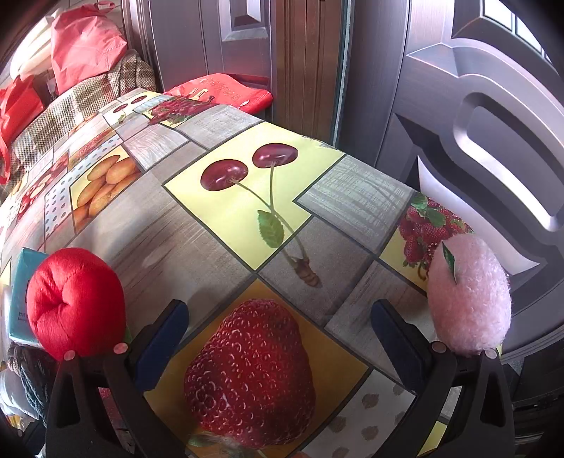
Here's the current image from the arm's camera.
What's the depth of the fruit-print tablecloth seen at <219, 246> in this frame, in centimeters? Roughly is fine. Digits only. 13
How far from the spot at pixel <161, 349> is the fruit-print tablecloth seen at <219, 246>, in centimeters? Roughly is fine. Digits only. 7
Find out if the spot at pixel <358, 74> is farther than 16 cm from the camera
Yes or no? yes
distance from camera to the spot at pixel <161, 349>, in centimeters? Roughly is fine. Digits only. 7
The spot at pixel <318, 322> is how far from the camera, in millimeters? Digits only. 108
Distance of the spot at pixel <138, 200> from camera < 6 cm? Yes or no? no
